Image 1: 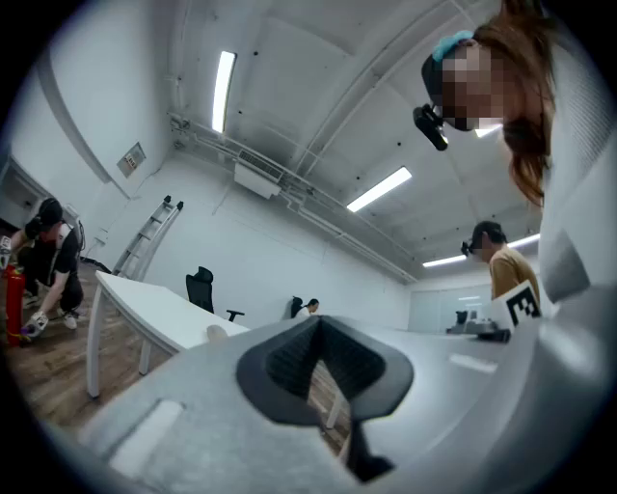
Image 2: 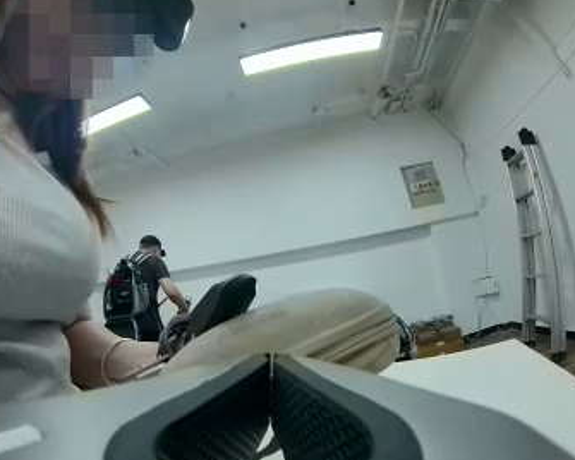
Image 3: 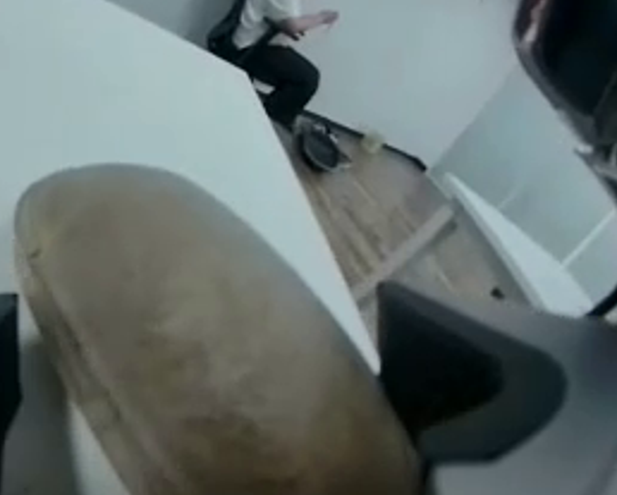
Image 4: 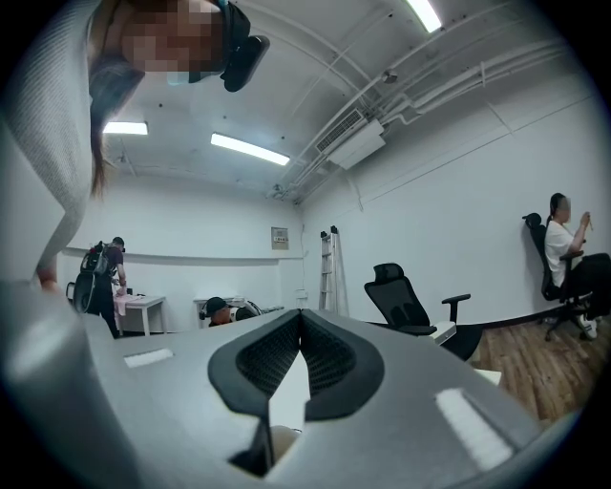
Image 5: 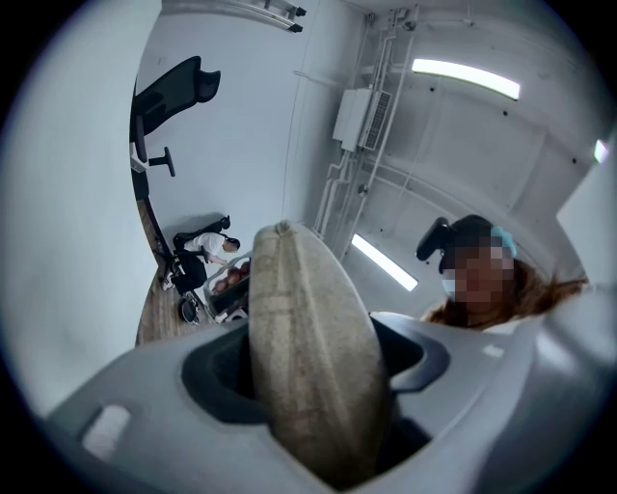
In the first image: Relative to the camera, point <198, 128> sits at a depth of 1.82 meters.
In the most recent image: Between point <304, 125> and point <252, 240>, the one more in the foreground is point <304, 125>.
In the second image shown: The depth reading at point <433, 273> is 2.65 meters.
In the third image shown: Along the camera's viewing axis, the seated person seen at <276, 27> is 1.61 meters out.
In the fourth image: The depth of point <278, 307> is 2.80 meters.
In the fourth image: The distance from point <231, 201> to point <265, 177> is 0.90 meters.
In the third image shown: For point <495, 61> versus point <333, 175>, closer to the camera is point <333, 175>.
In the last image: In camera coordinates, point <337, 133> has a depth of 1.91 meters.
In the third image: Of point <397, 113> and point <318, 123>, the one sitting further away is point <397, 113>.
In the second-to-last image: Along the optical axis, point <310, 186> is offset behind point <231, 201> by 0.53 meters.
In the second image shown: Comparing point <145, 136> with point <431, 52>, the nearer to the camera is point <431, 52>.
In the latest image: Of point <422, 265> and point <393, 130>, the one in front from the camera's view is point <393, 130>.
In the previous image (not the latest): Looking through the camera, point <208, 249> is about 2.33 meters away.
